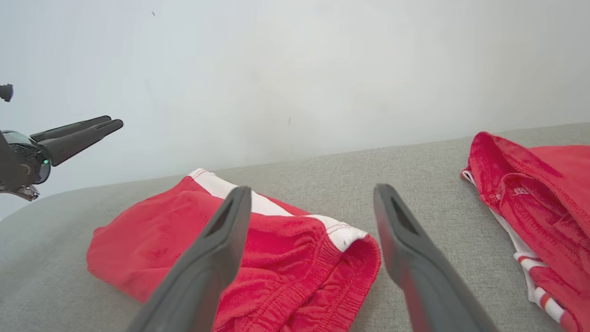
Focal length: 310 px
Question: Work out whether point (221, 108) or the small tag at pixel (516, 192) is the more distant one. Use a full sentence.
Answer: Of point (221, 108) and the small tag at pixel (516, 192), the one with the larger depth is point (221, 108).

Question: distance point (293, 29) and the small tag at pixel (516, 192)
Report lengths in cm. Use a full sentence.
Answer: The actual distance between point (293, 29) and the small tag at pixel (516, 192) is close to 43.8 cm.

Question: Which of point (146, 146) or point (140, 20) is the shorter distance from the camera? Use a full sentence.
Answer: Between point (146, 146) and point (140, 20), the one closer to the camera is point (140, 20).

